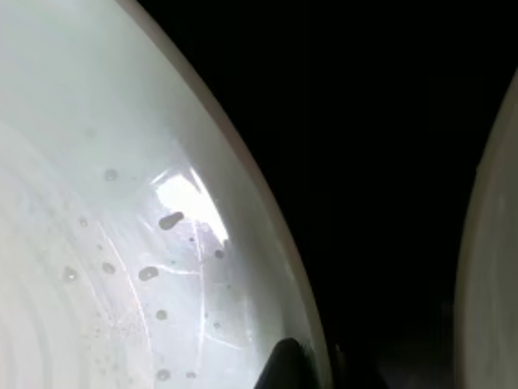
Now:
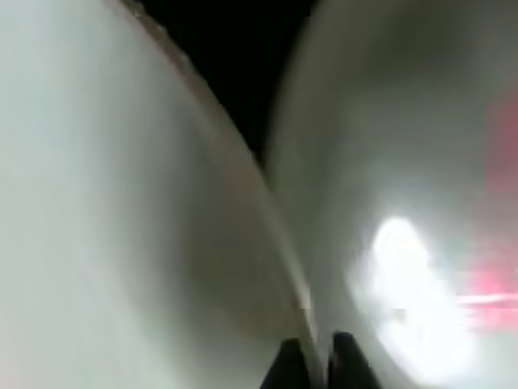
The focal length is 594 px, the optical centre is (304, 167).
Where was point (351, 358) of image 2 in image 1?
on the gripper
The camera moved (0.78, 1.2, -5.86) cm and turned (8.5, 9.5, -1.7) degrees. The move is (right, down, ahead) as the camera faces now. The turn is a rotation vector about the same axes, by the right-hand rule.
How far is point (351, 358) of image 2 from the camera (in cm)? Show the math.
Same point in image 1: it moves with the camera, so can't triangulate
Estimated depth ≈ 8.2 cm
